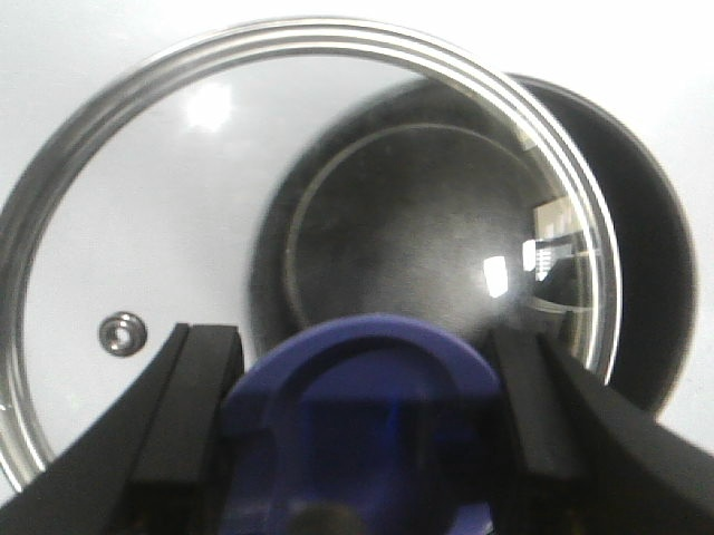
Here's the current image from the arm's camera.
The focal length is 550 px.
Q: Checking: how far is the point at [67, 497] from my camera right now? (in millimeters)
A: 69 millimeters.
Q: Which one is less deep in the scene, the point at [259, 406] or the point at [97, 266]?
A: The point at [259, 406].
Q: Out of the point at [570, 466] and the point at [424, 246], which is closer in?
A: The point at [570, 466].
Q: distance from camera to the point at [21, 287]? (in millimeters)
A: 182 millimeters.
